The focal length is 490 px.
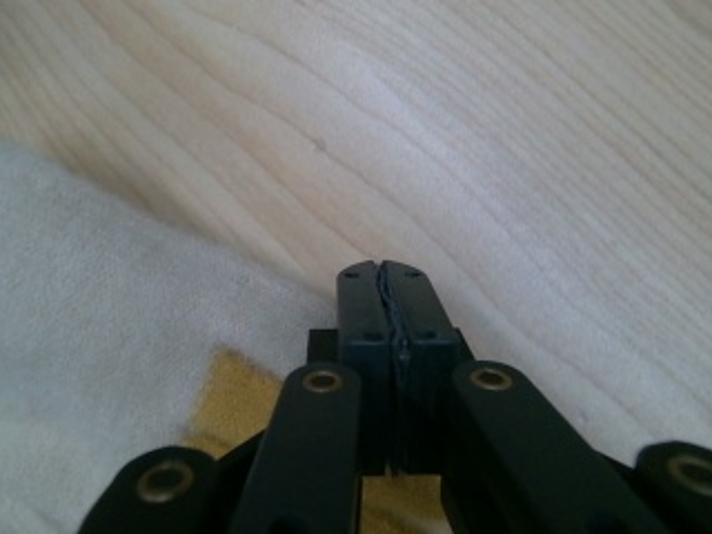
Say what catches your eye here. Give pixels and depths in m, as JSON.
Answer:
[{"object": "glove", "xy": [1, 334], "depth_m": 0.092}]

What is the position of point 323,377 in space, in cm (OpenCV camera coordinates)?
(-0.5, 1.6, 7.1)

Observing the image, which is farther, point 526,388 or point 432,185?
point 432,185

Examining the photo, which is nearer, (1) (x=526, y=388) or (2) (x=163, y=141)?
(1) (x=526, y=388)

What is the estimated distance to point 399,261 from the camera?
12.0 cm

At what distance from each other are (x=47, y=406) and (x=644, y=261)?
0.443 feet

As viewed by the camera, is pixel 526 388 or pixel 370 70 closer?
pixel 526 388

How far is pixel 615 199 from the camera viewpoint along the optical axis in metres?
0.12

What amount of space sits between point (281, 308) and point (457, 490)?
46 millimetres

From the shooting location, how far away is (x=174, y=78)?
0.14 metres

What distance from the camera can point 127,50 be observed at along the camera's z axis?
13.8 cm

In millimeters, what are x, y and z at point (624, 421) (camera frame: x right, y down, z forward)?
(60, 35, 110)

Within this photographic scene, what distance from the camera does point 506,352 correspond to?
0.376ft

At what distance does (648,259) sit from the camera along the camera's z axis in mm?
118

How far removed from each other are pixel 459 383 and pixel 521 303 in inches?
2.14

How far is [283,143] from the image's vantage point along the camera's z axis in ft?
0.42

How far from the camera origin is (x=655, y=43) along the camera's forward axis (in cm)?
13.0

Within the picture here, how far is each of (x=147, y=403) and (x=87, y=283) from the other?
0.085ft
